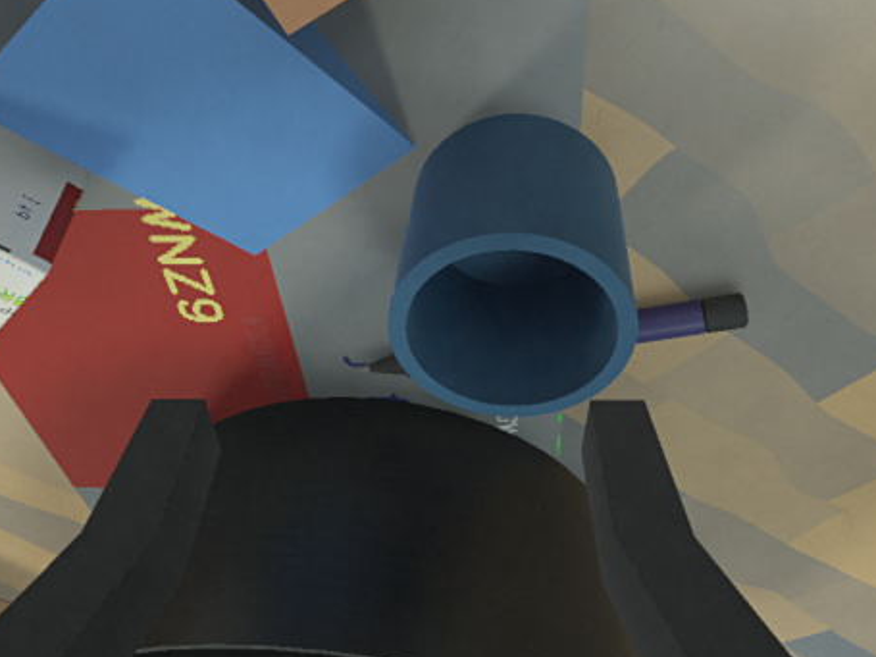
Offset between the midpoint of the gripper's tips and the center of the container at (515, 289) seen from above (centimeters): 3.0 centimetres
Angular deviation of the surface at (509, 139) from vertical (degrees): 0 degrees
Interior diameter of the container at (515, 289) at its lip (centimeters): 5.1 centimetres
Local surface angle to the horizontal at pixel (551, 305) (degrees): 90 degrees
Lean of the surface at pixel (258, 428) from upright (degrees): 12 degrees
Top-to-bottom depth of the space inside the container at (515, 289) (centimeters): 4.9 centimetres
